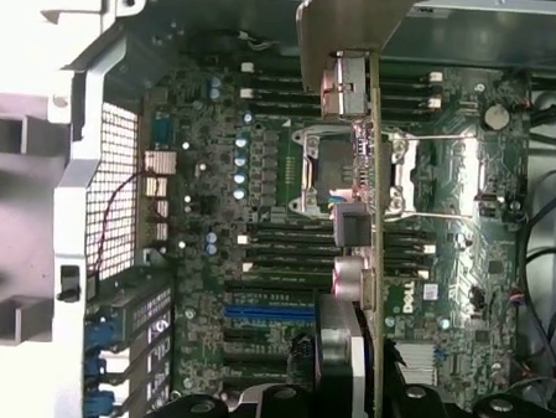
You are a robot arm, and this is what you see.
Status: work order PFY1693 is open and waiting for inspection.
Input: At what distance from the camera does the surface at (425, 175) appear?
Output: 38.6 centimeters.
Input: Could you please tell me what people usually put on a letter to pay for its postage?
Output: A postage stamp
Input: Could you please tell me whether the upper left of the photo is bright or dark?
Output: Bright, nearly washed out
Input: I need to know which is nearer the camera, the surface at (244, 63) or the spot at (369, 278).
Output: The spot at (369, 278).
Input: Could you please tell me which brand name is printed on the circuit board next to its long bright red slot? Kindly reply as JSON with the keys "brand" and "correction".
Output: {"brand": "DELL", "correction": "The long bright slot is blue, not red."}
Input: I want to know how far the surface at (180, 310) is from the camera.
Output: 41.1 centimeters.
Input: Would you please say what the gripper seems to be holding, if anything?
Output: It seems to be holding a circuit card, seen edge-on, between the dark fingers at the bottom.
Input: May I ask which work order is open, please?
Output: PFY1693
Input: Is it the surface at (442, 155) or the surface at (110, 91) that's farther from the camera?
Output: The surface at (442, 155).
